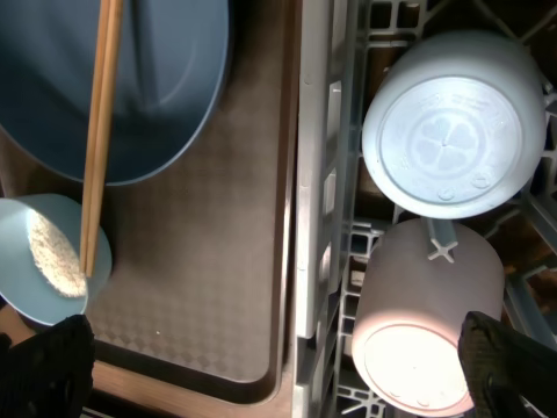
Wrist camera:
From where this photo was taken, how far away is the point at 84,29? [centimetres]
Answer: 26.1 cm.
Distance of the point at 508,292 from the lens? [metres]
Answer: 0.213 m.
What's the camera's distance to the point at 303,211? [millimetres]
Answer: 154 mm.
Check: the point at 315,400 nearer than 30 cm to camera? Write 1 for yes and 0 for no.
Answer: 1
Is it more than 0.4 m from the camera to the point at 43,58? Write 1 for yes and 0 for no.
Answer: 0
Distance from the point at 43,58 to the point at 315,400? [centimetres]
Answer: 30.2 cm.
